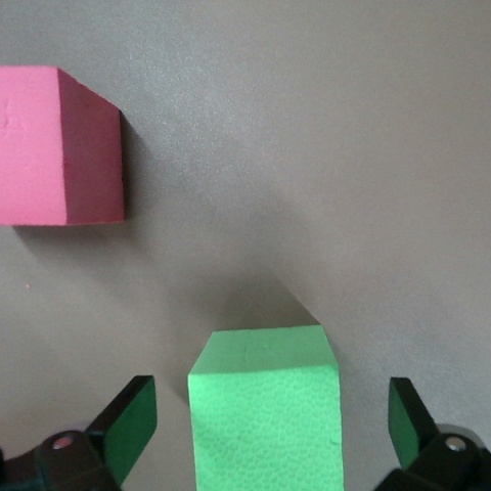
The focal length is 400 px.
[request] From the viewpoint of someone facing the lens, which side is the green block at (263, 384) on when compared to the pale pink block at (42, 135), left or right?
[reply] Left.
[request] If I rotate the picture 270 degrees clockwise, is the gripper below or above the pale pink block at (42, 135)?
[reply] Above.
